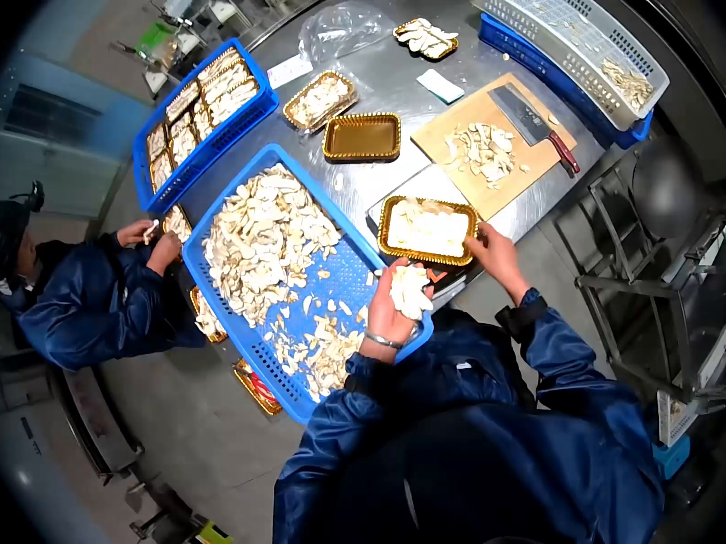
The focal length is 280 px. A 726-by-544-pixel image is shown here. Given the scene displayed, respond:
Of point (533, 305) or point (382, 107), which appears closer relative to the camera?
point (533, 305)

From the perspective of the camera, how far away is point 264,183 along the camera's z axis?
640 millimetres

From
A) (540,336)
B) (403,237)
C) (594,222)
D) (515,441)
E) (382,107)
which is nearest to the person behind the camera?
(515,441)

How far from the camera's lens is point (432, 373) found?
472 millimetres

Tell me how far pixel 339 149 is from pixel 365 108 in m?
0.15

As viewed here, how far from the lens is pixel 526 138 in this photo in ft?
1.79

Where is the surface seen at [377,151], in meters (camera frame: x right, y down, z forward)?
(0.033, -0.288, 0.625)

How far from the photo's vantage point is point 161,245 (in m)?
0.65

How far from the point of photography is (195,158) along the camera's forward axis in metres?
0.69

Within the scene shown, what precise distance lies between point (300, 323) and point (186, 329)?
0.39 m

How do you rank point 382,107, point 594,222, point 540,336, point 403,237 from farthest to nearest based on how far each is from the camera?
point 594,222, point 382,107, point 403,237, point 540,336

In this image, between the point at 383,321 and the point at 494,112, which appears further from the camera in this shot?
the point at 494,112

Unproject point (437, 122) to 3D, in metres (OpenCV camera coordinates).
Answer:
(0.182, -0.372, 0.604)

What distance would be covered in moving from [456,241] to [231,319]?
0.57 metres

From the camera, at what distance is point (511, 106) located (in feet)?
1.81

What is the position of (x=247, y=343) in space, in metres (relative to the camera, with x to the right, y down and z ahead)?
(-0.293, 0.180, 0.650)

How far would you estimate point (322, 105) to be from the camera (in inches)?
25.57

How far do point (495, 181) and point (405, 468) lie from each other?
0.60 metres

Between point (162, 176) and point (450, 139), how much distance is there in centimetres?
91.0

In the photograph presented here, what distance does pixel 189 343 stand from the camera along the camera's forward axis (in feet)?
2.41

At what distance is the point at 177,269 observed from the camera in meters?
0.74

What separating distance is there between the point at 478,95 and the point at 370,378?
2.311 feet
